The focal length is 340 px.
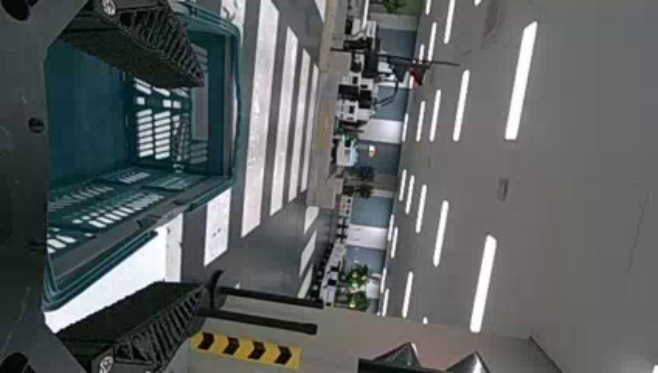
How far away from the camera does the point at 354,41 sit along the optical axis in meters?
7.176

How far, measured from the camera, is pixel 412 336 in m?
2.759

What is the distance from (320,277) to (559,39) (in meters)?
8.051

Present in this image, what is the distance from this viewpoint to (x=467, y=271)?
4707 mm

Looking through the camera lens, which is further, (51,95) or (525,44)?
(525,44)

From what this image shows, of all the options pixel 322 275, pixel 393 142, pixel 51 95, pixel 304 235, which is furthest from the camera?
pixel 393 142

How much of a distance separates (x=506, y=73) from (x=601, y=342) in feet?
10.532

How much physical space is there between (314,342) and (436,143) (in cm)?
622.7

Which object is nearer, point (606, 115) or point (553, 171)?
point (606, 115)

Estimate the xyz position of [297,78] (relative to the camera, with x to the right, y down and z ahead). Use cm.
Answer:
(-43.5, -144.7, 457.5)

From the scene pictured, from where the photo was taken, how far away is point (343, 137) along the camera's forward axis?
913.9cm

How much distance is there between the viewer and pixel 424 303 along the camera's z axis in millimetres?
6987

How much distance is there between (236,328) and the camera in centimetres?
251.3

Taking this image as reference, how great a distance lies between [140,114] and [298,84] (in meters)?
4.517

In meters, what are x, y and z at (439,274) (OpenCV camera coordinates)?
(2.030, 1.640, 6.154)

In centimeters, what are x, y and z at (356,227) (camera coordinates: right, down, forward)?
(112.3, 178.3, 1405.5)

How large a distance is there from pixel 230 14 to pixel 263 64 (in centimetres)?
80.5

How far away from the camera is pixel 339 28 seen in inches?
271.91

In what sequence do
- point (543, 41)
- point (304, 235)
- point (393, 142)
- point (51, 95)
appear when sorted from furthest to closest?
point (393, 142)
point (304, 235)
point (543, 41)
point (51, 95)

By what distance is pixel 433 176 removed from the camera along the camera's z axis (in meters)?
7.710

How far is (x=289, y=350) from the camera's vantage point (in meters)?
2.349

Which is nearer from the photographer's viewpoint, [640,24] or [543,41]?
[640,24]

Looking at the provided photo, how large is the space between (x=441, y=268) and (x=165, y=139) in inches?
245.23
